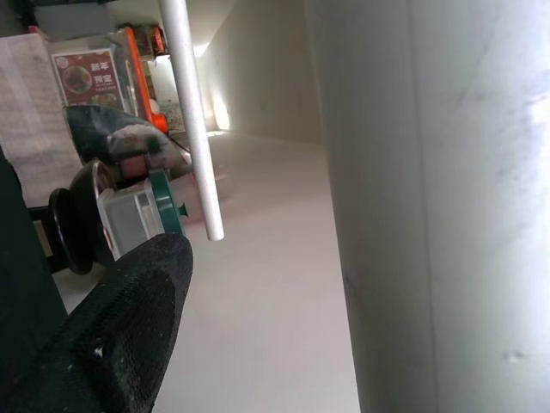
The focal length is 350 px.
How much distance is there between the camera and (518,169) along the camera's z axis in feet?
0.192

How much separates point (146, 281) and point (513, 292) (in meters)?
0.072

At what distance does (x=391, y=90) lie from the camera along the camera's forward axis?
0.224ft

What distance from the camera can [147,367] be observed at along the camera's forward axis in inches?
2.79

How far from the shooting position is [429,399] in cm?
7.8

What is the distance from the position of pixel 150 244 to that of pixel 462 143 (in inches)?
2.94

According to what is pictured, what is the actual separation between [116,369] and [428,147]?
7.0cm

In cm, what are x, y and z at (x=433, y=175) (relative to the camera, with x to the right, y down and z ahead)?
(3.1, -0.6, 6.5)

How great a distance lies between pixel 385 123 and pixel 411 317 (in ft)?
0.132

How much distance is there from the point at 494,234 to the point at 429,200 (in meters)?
0.013

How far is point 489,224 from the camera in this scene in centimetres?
6.2

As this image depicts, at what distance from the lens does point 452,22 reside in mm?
59

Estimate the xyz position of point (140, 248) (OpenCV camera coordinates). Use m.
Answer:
(-0.034, 0.011, 0.090)

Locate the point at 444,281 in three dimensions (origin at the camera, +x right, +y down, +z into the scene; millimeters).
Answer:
(33, 15, 66)

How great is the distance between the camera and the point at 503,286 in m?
0.063

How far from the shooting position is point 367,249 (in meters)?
0.077

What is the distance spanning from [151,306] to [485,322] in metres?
0.067

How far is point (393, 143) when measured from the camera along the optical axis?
0.225ft
